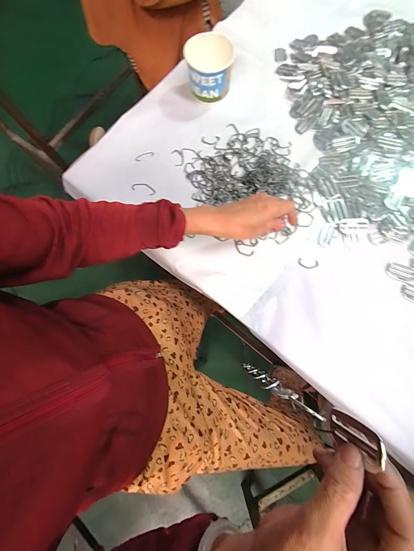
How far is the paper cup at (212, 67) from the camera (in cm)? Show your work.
Edge pixels: (209, 31), (209, 103)
Actual size: about 14.1 cm
Size in the image = 103 - 31 = 72 px
Focal length: about 250 px
Depth = focal length * actual size / size in the image = 250 * 14.1 / 72 = 49.0 cm
